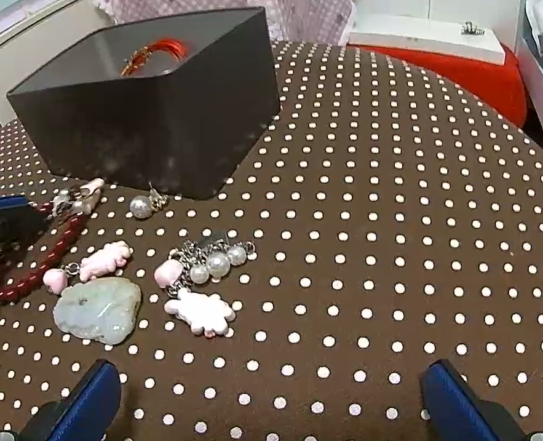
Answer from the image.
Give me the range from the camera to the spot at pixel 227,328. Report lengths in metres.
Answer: 0.131 metres
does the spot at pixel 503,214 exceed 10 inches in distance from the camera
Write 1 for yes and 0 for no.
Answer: 0
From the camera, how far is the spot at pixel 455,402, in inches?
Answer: 3.2 inches
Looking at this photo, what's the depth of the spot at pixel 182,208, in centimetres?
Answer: 18.3 centimetres
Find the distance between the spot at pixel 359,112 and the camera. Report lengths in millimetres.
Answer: 219 millimetres
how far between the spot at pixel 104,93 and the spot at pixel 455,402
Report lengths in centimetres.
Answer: 17.7 centimetres
